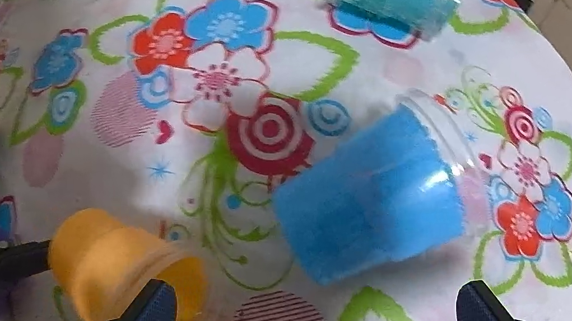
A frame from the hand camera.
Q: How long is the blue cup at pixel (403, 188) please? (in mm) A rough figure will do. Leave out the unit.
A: 82
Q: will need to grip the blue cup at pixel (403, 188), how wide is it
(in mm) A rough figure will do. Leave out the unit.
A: 58
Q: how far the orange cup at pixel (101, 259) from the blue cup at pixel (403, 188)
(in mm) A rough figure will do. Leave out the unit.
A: 131
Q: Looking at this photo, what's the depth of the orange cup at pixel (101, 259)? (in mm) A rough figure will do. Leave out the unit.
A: 128
